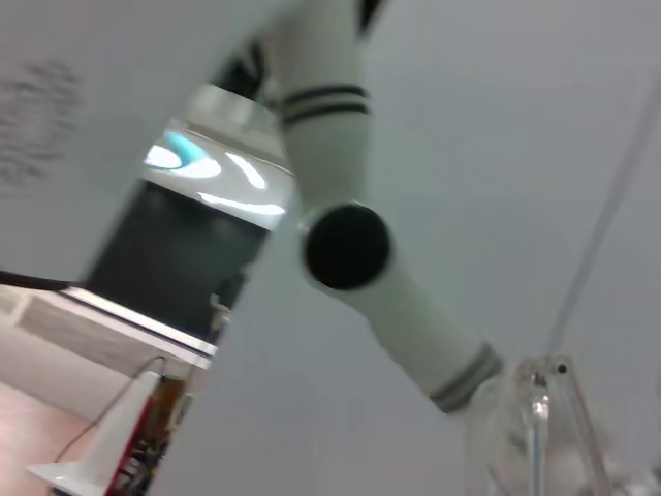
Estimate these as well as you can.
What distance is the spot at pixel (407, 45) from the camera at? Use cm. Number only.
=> 79.8
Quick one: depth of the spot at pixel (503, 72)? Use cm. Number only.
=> 77.3
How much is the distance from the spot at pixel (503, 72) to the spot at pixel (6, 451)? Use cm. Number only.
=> 251.5
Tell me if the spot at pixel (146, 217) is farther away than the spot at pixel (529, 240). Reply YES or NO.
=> YES
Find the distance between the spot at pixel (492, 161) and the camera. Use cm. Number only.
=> 75.4
